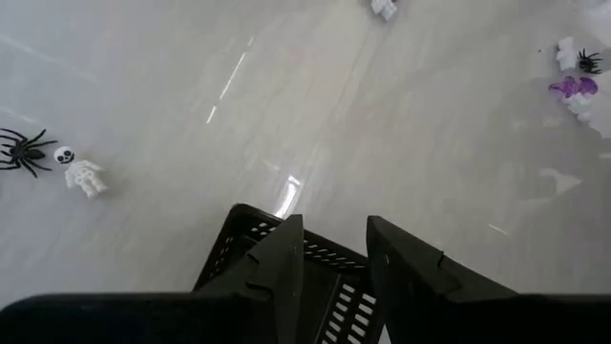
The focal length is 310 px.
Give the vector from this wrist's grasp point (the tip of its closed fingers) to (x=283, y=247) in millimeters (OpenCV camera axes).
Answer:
(-17, -1, -31)

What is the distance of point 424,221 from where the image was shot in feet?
0.875

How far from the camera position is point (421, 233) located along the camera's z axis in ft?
0.868

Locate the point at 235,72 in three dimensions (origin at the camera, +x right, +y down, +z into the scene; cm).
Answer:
(-5.5, -7.8, 23.4)

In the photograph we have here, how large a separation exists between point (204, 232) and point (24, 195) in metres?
0.109

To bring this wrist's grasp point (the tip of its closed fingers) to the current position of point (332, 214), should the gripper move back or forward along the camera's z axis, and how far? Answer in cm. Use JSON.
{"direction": "forward", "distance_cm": 13.3}

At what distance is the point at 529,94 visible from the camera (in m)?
0.322

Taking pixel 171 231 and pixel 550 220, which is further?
pixel 550 220

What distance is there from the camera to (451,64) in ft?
0.969

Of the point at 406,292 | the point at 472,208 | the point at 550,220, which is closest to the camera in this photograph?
the point at 406,292

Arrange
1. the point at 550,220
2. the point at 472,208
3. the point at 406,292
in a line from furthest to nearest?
the point at 550,220 → the point at 472,208 → the point at 406,292

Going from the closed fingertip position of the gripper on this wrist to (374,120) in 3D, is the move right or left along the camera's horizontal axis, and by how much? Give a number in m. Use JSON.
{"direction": "right", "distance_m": 0.046}

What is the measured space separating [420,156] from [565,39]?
0.244 m

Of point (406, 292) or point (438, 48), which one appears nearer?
point (406, 292)

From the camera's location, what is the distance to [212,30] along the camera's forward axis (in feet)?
0.762

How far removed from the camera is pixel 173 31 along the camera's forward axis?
0.224m

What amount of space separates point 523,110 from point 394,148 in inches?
6.39

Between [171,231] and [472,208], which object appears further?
[472,208]

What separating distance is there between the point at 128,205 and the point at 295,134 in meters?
0.127

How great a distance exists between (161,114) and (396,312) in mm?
200

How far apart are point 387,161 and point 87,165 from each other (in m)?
0.217

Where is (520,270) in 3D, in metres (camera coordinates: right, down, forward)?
(0.202, 0.091, 0.292)

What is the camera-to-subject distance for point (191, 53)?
8.89 inches

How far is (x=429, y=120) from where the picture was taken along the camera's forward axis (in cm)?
28.0

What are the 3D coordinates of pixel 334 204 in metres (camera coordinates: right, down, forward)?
(0.021, 0.024, 0.245)

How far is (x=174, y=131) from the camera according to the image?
8.50 inches

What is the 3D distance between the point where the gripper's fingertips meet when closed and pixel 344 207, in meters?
0.139
